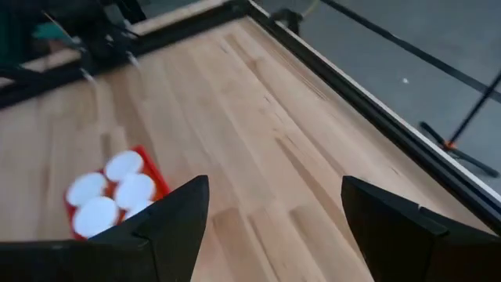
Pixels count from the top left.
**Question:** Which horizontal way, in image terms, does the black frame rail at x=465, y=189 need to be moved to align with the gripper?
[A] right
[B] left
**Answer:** [B] left

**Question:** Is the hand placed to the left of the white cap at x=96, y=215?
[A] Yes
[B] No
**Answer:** [B] No

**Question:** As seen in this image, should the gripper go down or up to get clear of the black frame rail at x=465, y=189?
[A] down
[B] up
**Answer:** [B] up

